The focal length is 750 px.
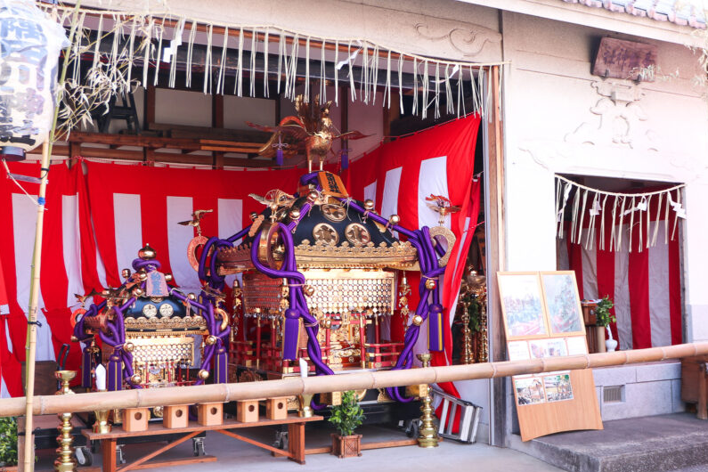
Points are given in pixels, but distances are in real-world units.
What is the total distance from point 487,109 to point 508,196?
0.79 m

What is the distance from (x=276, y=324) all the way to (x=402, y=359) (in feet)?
3.87

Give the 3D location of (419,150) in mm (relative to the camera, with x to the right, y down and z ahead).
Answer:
(663, -857, 7499)

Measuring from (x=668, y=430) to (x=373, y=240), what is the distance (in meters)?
3.02

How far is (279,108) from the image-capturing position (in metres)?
9.37

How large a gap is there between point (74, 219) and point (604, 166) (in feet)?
17.5

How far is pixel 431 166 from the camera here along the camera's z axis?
7269mm

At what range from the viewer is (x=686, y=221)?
7.44 m

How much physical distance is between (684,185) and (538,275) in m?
2.11

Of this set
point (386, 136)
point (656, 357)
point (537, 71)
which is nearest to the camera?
point (656, 357)

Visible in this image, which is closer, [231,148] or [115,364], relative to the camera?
[115,364]

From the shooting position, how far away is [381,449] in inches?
253

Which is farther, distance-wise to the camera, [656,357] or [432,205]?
[432,205]

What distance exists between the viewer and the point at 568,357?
539cm

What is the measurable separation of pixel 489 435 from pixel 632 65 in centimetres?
376

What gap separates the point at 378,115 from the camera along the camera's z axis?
8644 millimetres

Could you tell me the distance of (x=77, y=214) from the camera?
7.76 metres

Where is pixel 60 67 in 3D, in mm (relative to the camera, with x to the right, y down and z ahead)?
(-2659, -1527, 6696)

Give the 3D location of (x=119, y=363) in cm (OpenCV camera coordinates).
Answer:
(-184, 100, 586)

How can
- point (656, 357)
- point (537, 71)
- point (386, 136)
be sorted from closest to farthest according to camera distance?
1. point (656, 357)
2. point (537, 71)
3. point (386, 136)

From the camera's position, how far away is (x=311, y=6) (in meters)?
5.77

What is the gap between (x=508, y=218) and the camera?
21.2ft

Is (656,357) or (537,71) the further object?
(537,71)
